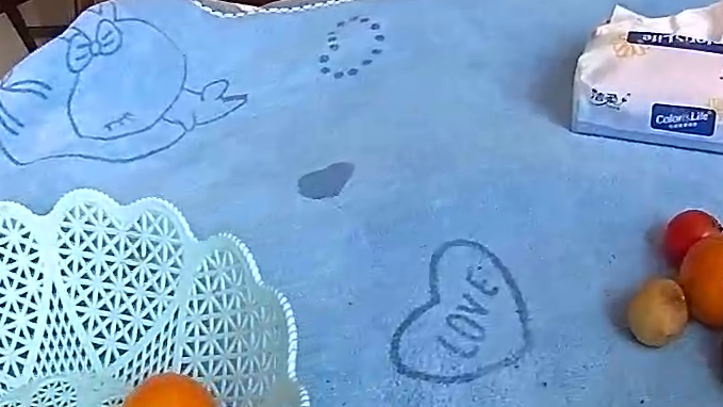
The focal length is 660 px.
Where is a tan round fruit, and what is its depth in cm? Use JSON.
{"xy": [661, 306], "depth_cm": 24.9}
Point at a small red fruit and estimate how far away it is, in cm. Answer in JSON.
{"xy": [690, 225], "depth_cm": 28.6}
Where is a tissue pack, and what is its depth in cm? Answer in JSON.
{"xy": [696, 80], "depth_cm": 34.4}
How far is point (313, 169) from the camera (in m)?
0.363
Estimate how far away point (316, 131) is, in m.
0.398
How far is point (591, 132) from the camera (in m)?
0.378
